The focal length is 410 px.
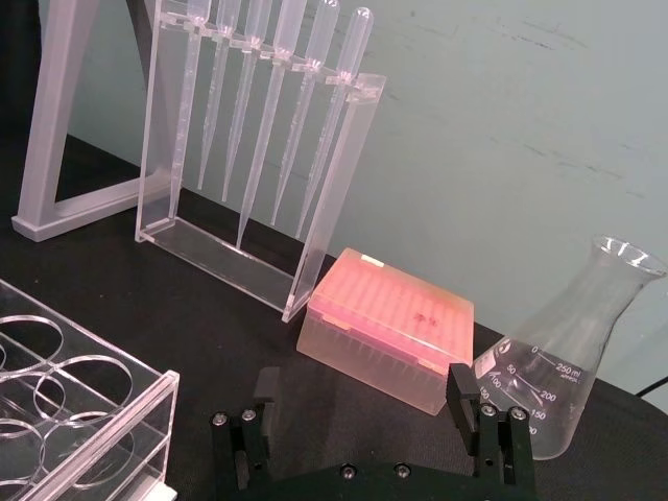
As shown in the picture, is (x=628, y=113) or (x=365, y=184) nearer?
(x=628, y=113)

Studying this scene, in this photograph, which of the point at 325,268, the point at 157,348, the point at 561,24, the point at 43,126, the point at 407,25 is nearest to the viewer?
the point at 157,348

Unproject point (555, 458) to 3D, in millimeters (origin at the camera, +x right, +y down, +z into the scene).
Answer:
(158, 147, 289)

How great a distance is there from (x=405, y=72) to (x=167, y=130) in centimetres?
42.0

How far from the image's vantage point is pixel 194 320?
0.296 meters

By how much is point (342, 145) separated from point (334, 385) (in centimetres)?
16.3

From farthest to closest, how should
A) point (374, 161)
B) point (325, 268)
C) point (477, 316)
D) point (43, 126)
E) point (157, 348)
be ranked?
1. point (477, 316)
2. point (374, 161)
3. point (325, 268)
4. point (43, 126)
5. point (157, 348)

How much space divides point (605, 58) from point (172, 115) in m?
0.547

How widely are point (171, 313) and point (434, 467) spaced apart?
205mm

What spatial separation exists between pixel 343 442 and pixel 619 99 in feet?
1.887

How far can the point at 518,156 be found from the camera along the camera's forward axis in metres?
0.616

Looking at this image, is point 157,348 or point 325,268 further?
point 325,268

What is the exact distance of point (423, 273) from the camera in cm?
75.0

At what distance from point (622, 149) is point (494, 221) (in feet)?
0.646

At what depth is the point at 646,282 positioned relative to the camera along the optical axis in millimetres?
234

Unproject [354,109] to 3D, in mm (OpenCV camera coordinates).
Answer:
(13, -87, 250)

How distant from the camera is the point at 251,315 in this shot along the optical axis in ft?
1.046

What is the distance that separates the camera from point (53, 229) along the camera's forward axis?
32.0cm

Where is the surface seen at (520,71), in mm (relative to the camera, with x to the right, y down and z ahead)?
(260, -250, 567)

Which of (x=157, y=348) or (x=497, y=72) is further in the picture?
(x=497, y=72)

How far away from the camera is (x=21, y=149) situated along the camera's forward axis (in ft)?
1.394

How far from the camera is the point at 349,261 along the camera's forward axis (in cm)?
32.8

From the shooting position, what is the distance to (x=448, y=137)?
2.085 feet
